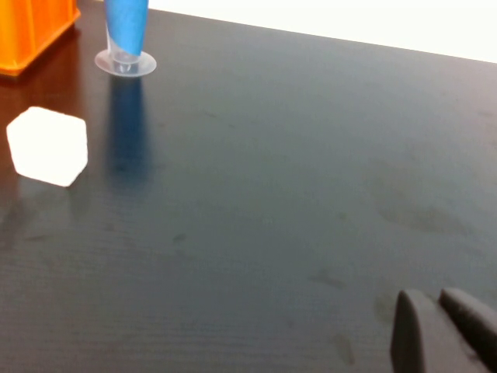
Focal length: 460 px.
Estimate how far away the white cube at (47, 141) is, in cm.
27.9
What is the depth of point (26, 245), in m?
0.245
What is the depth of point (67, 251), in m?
0.246
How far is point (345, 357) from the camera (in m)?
0.223
